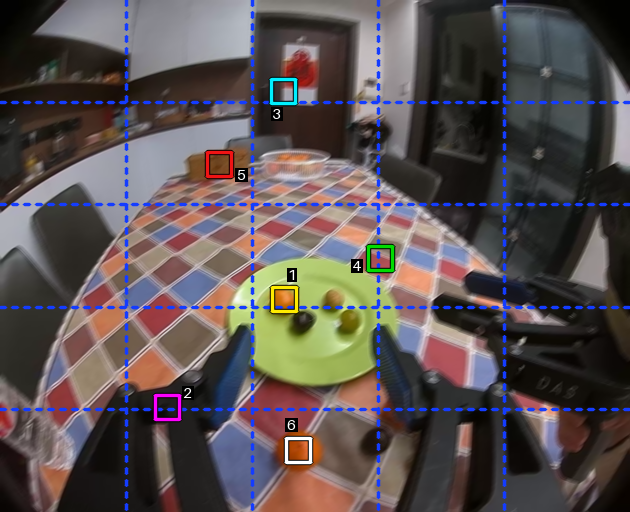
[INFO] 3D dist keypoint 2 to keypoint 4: 17 in.
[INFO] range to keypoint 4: 18 in.
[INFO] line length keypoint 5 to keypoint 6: 37 in.
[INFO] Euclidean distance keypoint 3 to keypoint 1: 91 in.
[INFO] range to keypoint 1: 12 in.
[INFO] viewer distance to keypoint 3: 73 in.
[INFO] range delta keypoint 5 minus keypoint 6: 26 in.
